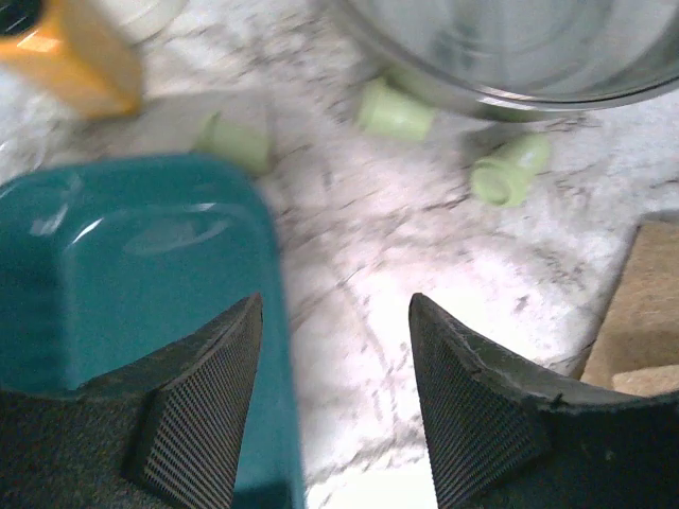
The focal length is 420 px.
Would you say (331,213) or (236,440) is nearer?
(236,440)

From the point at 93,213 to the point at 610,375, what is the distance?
0.335 m

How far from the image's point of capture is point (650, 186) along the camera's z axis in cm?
27.3

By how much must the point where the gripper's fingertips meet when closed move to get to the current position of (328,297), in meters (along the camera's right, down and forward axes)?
(-0.003, 0.008, 0.121)

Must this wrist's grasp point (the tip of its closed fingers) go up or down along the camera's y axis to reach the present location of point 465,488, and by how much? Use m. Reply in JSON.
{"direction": "down", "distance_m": 0.029}

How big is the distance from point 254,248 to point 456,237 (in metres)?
0.131

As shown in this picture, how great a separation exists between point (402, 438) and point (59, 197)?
0.250 metres

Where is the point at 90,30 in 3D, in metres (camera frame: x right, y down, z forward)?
(-0.135, -0.122, 0.221)

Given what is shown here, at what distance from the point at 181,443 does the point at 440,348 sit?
0.061 m

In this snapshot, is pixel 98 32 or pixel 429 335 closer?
pixel 429 335

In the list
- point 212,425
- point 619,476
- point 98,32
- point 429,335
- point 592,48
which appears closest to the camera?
point 619,476

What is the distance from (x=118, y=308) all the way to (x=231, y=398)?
0.654 feet

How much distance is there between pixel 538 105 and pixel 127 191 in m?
0.228

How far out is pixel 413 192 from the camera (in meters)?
0.274

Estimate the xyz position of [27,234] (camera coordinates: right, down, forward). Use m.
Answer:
(-0.182, -0.013, 0.238)

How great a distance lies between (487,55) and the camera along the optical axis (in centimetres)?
27.9

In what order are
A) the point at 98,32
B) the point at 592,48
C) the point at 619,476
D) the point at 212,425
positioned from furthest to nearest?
the point at 592,48 → the point at 98,32 → the point at 212,425 → the point at 619,476

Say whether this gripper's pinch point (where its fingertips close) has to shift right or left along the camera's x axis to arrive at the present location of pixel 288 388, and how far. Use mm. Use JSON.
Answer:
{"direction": "left", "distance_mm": 22}

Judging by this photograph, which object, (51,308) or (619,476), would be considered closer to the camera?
(619,476)

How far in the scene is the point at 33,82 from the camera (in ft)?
0.727

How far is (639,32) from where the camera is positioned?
0.849 feet

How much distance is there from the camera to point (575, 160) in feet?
0.901

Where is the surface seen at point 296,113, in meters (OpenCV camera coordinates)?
(-0.030, -0.096, 0.279)

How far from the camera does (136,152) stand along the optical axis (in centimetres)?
27.8

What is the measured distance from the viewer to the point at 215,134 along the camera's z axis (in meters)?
0.249

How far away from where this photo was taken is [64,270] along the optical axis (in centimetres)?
26.7

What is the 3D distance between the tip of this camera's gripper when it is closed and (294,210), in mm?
137
